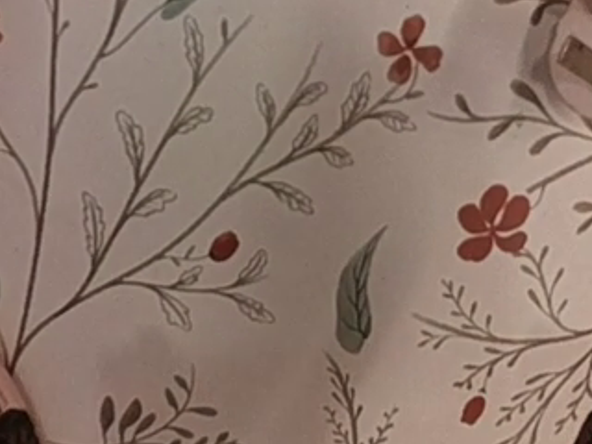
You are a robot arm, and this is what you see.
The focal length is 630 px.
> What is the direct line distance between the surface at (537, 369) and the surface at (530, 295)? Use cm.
2.2 cm
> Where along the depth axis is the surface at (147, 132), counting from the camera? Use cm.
14.2 cm
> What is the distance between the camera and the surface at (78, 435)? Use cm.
16.3 cm
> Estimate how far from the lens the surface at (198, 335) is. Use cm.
15.4 cm
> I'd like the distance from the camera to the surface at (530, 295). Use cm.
15.0 cm
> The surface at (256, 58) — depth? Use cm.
13.7 cm
